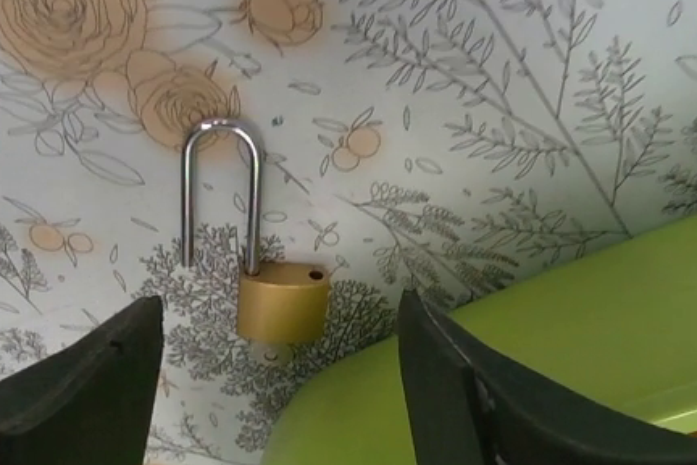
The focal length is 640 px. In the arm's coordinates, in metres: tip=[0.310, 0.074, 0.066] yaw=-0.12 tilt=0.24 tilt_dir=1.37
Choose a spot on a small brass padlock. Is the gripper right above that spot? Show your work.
Small brass padlock: pixel (283, 297)
Spot straight below the gripper: (278, 181)
Gap right in the image ~ 0.000 m
Gap up in the image ~ -0.037 m
Image right, in the arm's axes = (cos(yaw), sin(yaw)) = (cos(-0.12), sin(-0.12)) = (0.993, -0.120)
Image up, in the arm's axes = (-sin(yaw), cos(yaw)) = (0.120, 0.993)
Move = gap right * image right + gap up * image up = 0.000 * (0.993, -0.120) + (-0.037) * (0.120, 0.993) = (-0.004, -0.037) m
Target = tip + move = (0.310, 0.074) + (-0.004, -0.037) = (0.306, 0.037) m
Distance to move = sqrt((-0.004)**2 + (-0.037)**2) = 0.037 m
Lined up (within 0.02 m)? 0.037 >= 0.02, so no
